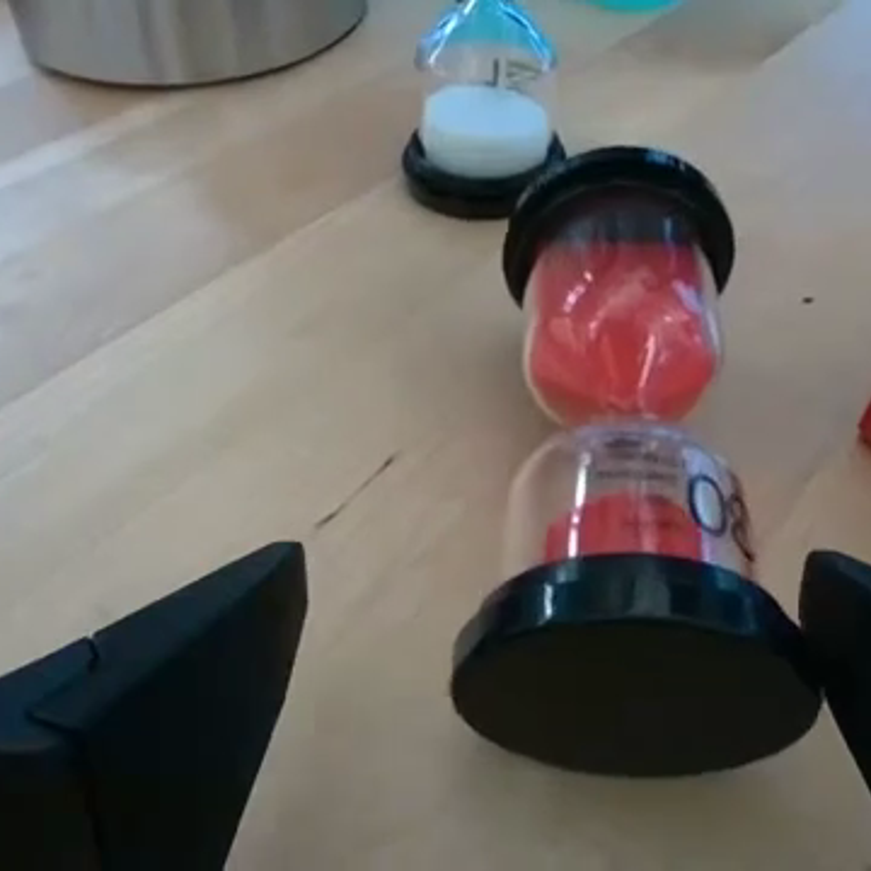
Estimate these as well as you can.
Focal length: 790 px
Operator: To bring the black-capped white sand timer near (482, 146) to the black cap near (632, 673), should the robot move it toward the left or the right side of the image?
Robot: right
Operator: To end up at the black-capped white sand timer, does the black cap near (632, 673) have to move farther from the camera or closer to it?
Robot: farther
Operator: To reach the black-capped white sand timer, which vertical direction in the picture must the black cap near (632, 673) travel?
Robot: up
